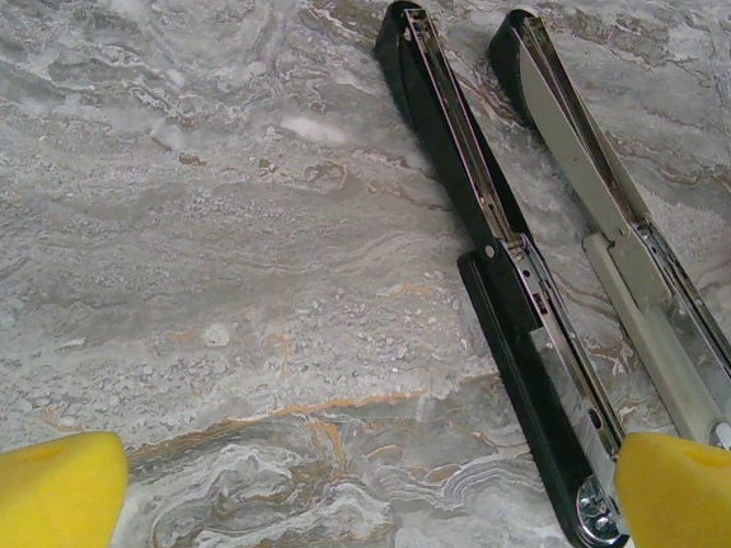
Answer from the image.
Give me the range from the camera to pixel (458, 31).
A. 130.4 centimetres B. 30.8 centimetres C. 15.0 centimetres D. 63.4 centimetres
B. 30.8 centimetres
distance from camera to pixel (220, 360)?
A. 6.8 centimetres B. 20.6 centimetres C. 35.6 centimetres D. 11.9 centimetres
B. 20.6 centimetres
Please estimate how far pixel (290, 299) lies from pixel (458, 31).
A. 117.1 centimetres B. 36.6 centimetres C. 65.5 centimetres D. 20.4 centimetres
D. 20.4 centimetres
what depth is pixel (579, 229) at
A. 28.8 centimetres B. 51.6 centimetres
A. 28.8 centimetres
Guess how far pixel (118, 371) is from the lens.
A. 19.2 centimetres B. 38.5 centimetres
A. 19.2 centimetres
